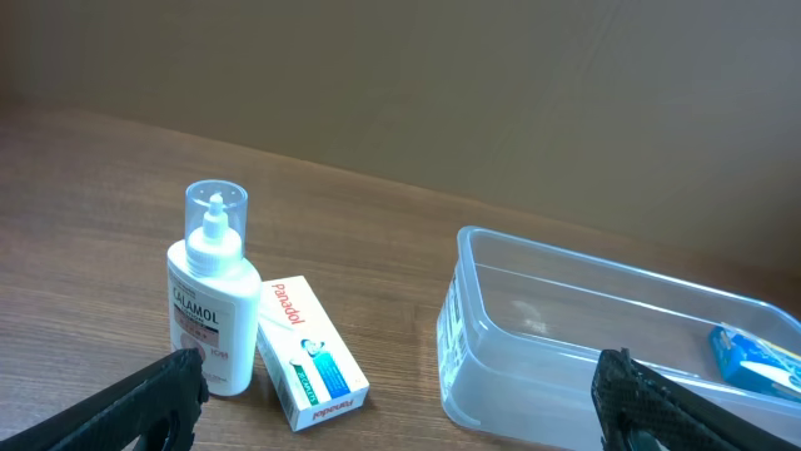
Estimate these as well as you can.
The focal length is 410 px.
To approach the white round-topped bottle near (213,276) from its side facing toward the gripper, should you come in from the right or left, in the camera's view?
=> Right.
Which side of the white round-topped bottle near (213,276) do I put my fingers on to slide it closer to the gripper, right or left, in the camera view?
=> Left.
